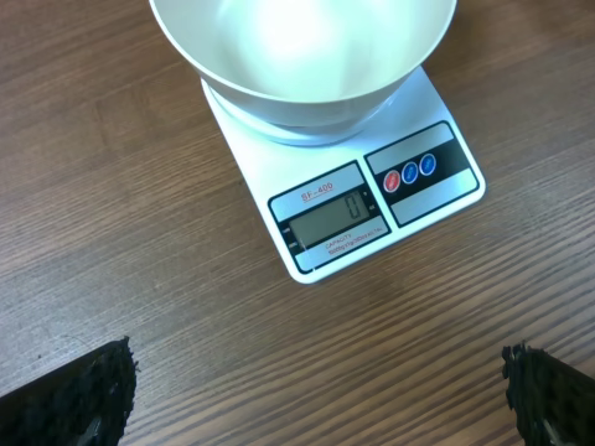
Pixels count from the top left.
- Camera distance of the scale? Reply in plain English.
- I'd estimate 27.2 cm.
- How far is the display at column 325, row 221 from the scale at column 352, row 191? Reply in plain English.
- That's roughly 2.8 cm.
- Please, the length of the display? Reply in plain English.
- Probably 5.0 cm.
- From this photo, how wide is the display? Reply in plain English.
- I'd say 2.0 cm.
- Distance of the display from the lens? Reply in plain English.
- It's 26.8 cm away.
